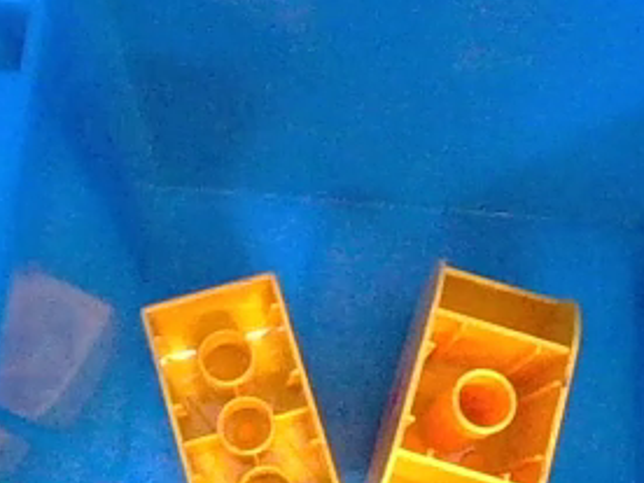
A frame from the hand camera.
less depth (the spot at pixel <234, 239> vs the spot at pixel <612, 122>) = the spot at pixel <612, 122>
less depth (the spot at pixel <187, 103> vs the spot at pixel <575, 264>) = the spot at pixel <187, 103>
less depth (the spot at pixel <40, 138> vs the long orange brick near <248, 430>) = the spot at pixel <40, 138>
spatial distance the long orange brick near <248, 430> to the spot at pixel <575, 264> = 9.6 cm
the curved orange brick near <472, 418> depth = 19.2 cm
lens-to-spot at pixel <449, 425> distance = 18.6 cm
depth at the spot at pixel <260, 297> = 20.8 cm
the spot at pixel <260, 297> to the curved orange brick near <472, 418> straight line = 5.5 cm
